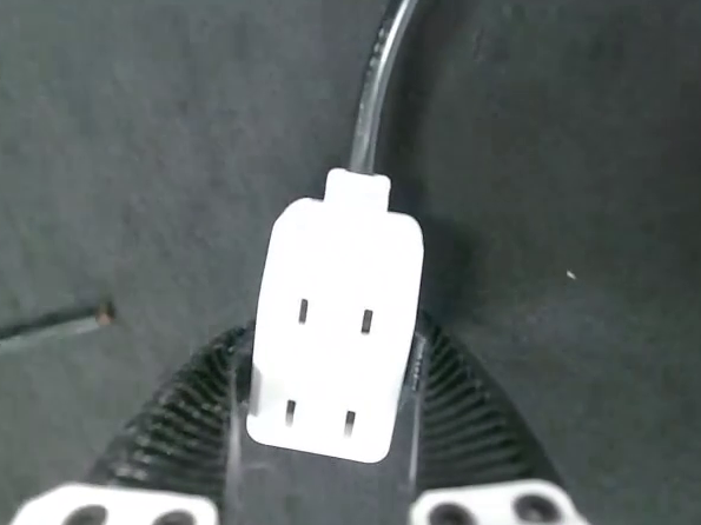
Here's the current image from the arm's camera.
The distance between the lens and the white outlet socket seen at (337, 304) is 10.6 cm.
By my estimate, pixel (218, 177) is 11.6 cm from the camera.
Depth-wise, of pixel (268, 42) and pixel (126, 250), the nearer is pixel (268, 42).
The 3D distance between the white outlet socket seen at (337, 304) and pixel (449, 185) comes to 3.5 cm.
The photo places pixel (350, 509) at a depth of 15.8 cm.
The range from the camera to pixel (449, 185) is 11.3 cm.
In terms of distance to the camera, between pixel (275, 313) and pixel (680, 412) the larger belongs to pixel (680, 412).
